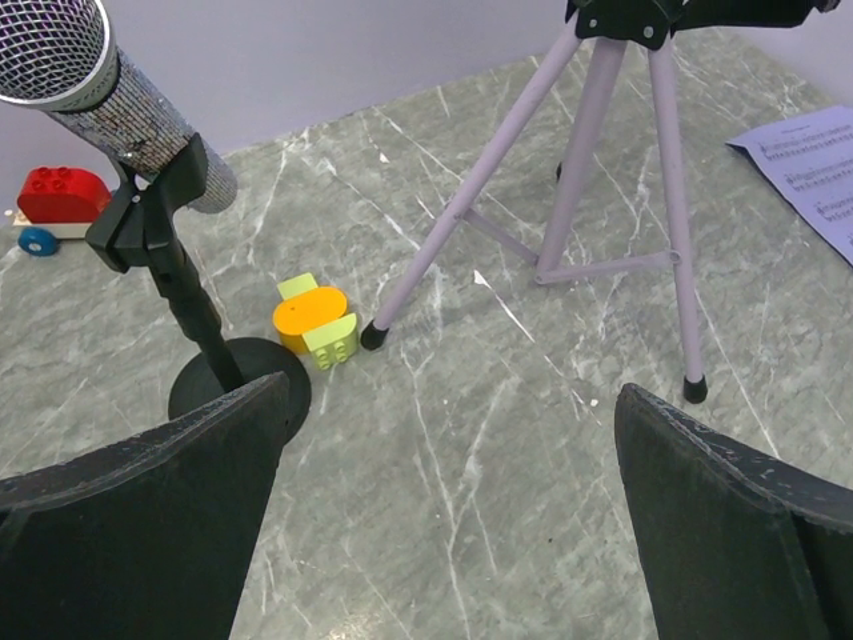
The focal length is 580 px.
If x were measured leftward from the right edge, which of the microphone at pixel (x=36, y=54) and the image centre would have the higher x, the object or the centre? the object
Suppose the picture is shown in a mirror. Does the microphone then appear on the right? yes
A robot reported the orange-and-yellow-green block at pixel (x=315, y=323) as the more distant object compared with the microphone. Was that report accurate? yes
